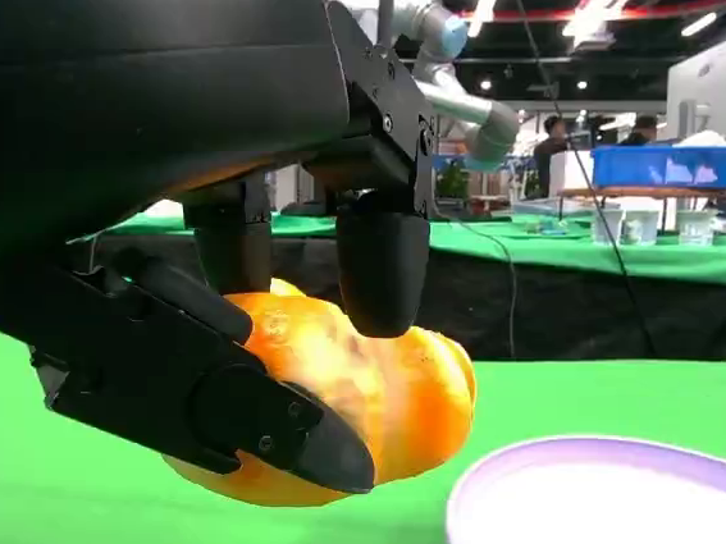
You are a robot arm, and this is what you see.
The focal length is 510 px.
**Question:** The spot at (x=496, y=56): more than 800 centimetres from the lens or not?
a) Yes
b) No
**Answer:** b) No

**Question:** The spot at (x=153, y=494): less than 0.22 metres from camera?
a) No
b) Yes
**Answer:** a) No

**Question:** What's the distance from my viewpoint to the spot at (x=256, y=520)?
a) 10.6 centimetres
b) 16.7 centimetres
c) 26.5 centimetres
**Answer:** c) 26.5 centimetres

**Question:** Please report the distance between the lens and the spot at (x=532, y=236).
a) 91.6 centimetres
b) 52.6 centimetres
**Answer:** a) 91.6 centimetres

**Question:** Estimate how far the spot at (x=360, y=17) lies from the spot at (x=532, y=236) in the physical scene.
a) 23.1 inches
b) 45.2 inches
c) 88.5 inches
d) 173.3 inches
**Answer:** b) 45.2 inches

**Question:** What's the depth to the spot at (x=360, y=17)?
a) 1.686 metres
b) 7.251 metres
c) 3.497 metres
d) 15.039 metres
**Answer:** a) 1.686 metres

